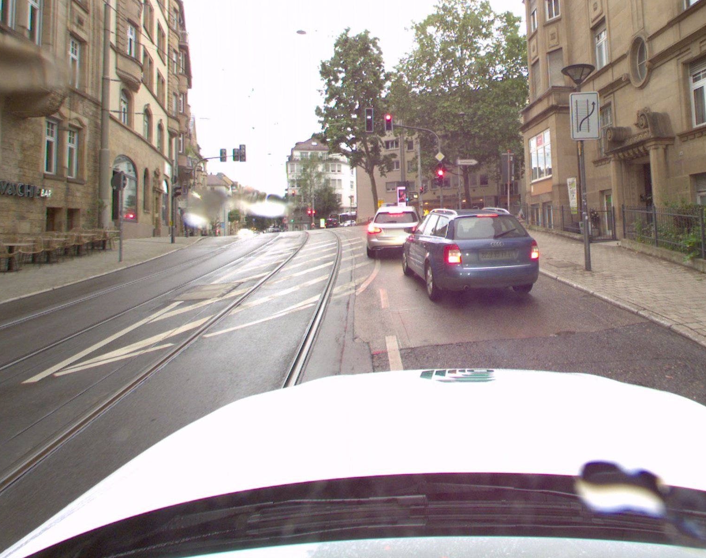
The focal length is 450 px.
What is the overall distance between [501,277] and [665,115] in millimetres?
9592

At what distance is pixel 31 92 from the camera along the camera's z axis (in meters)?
15.9

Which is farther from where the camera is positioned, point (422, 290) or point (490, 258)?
point (422, 290)

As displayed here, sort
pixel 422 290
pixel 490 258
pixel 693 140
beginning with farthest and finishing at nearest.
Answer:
pixel 693 140, pixel 422 290, pixel 490 258

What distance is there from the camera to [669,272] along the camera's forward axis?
7.74 metres

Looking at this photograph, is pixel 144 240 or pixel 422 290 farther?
pixel 144 240

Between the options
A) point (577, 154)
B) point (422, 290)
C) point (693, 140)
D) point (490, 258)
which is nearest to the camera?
point (490, 258)

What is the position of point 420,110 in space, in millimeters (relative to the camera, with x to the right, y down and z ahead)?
(7888, -19158, 49929)

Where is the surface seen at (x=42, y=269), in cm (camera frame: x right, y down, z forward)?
(-845, -45, 1512)

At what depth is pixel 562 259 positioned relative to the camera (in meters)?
10.3

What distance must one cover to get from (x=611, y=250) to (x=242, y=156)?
2966 cm

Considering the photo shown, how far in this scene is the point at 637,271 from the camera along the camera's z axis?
8.06 metres

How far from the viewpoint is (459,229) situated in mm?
7273

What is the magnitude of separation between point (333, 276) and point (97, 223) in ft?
50.4

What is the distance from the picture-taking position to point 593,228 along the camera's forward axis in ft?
52.3

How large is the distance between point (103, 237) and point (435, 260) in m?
16.4

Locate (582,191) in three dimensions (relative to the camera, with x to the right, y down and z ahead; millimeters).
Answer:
(9571, -3429, 17144)

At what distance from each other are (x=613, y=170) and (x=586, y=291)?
356 inches

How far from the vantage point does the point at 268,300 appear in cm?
810

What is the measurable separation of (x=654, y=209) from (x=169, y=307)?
12195mm

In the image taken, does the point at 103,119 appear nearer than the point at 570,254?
No

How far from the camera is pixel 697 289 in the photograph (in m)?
6.29

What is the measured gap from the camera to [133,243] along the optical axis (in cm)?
2317
